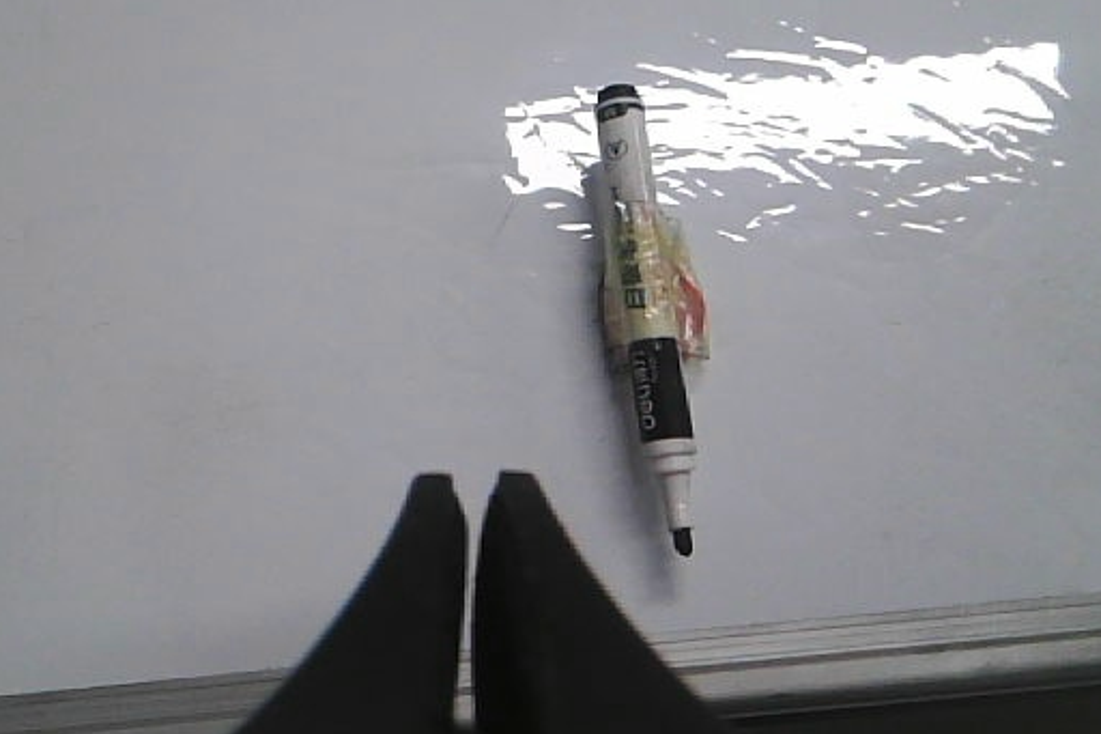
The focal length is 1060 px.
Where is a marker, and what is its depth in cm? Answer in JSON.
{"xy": [639, 274], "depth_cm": 30.5}
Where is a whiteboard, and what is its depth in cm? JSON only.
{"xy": [192, 80], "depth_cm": 35.7}
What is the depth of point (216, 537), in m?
0.298
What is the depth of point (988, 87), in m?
0.352
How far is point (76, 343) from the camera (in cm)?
32.1
